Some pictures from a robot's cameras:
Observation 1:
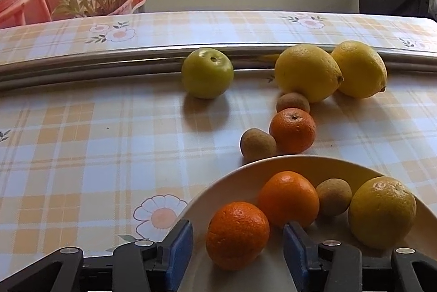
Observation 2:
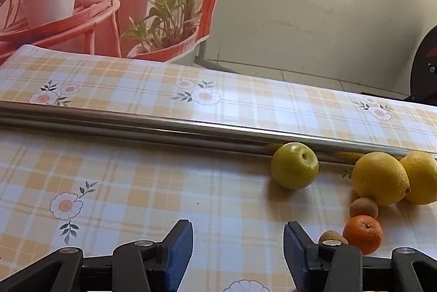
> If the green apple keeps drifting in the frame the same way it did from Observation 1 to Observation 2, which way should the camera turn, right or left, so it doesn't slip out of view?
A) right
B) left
A)
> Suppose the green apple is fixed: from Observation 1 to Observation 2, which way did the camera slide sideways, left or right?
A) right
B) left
B)
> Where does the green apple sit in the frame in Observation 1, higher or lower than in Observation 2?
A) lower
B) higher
B)
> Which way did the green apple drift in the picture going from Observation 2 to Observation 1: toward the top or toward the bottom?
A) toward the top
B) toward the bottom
A)
